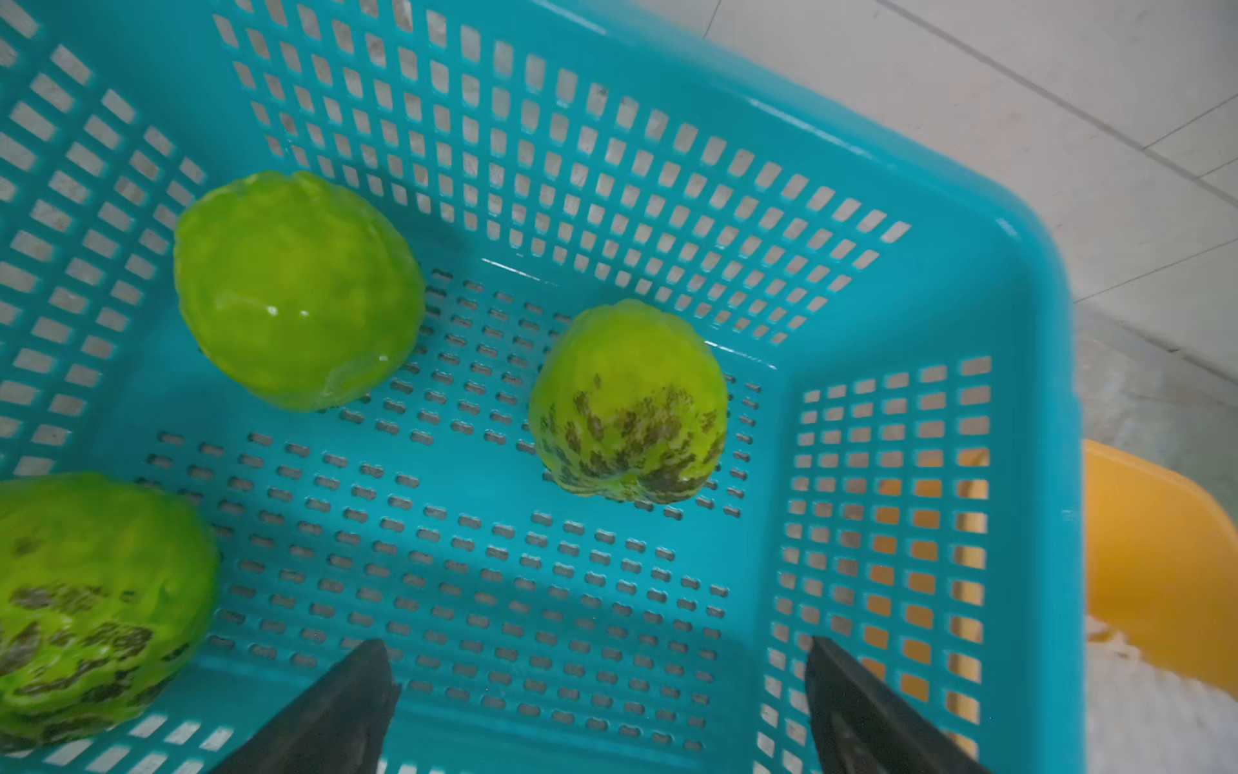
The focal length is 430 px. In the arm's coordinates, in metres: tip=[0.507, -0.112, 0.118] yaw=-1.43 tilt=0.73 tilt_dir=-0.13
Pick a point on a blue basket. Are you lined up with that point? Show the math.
Blue basket: pixel (937, 255)
Spot straight below the gripper: (551, 585)
Offset right in the picture: about 0.131 m
Offset up in the picture: about 0.115 m
Picture right, in the arm's axes = (cos(yaw), sin(yaw)) = (cos(-1.43), sin(-1.43)) = (0.140, -0.990)
Picture up, in the arm's axes = (-sin(yaw), cos(yaw)) = (0.990, 0.140)
Move = offset right * picture right + offset up * picture up = 0.131 * (0.140, -0.990) + 0.115 * (0.990, 0.140) = (0.132, -0.114) m
Target = tip + move = (0.507, -0.112) + (0.132, -0.114) = (0.639, -0.226) m
Length of the move = sqrt(0.132^2 + (-0.114)^2) = 0.174 m
Lined up (within 0.02 m)? 0.174 >= 0.02, so no
